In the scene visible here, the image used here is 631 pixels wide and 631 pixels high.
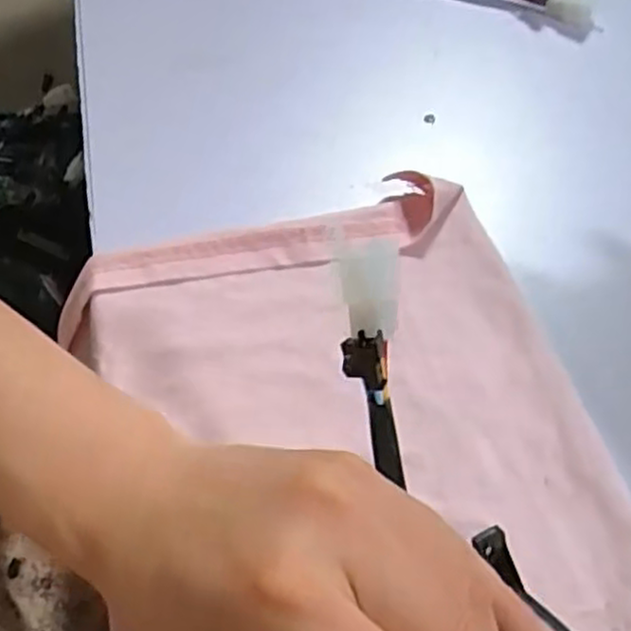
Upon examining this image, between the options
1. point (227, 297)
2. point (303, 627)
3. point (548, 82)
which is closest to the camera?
point (303, 627)

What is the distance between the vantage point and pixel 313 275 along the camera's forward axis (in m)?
0.36

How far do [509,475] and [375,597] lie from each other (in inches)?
5.62

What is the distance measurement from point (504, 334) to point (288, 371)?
10.1 centimetres

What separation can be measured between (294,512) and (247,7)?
73.3 cm

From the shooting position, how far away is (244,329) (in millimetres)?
343

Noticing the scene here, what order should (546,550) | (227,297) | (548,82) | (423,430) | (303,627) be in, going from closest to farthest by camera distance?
(303,627) → (546,550) → (423,430) → (227,297) → (548,82)

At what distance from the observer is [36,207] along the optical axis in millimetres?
784

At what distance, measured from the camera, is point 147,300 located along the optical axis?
35.1 cm

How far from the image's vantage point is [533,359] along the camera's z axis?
33.8cm

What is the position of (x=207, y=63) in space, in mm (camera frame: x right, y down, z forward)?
(-134, -306, 891)

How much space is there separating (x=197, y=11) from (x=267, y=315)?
2.001 ft

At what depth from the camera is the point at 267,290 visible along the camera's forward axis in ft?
1.18

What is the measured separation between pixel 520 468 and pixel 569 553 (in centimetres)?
3.6

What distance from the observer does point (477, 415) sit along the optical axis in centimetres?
32.0

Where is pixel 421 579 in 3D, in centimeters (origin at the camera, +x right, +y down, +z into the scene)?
(2.6, 6.6, 18.4)

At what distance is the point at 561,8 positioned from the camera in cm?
49.9

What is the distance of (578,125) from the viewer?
3.340 ft

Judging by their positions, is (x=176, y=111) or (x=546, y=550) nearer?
(x=546, y=550)

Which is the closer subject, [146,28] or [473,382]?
[473,382]

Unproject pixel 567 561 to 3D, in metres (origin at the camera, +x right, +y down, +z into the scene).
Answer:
(0.094, 0.093, 0.284)

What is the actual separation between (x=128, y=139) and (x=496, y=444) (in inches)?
32.46

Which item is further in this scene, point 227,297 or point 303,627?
point 227,297
